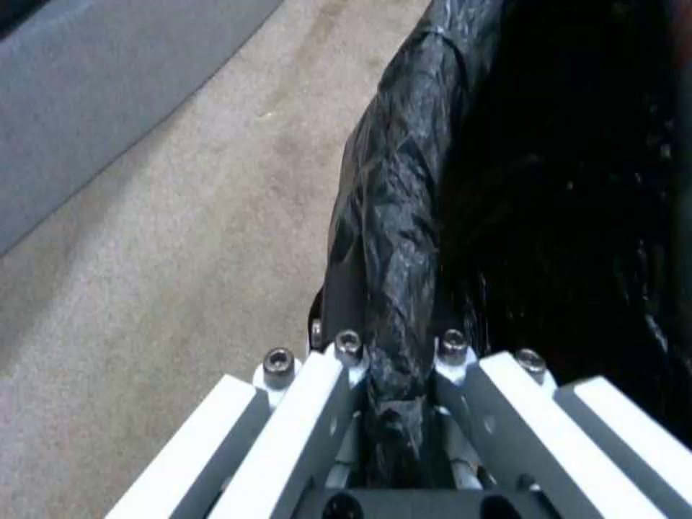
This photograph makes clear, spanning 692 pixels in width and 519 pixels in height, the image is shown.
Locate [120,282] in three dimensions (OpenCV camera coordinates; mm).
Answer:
(-294, 22, 455)

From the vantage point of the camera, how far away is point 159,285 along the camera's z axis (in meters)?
0.463

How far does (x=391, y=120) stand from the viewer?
12.2cm

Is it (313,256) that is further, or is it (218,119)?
(218,119)

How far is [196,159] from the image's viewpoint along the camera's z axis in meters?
0.557

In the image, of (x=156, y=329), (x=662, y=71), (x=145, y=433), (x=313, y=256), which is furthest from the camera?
(x=313, y=256)

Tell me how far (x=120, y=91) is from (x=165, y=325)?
10.05 inches

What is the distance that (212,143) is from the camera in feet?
1.888

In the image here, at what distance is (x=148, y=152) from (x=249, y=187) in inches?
6.45

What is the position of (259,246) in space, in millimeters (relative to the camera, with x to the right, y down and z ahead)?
(-124, -16, 509)

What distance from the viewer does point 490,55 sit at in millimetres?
142

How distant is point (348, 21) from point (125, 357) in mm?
665

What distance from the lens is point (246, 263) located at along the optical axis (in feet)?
1.623

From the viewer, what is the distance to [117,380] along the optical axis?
407mm

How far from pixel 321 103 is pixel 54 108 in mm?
396

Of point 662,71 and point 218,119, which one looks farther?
point 218,119

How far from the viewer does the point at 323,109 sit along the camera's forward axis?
0.649 meters

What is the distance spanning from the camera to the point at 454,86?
131 mm

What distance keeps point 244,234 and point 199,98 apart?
238 mm

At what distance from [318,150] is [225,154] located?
0.502 feet

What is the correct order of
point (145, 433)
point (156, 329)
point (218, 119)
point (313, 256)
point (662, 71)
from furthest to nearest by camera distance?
1. point (218, 119)
2. point (313, 256)
3. point (156, 329)
4. point (145, 433)
5. point (662, 71)

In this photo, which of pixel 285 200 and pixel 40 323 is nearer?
pixel 40 323

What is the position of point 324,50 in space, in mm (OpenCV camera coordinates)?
(-45, -325, 724)
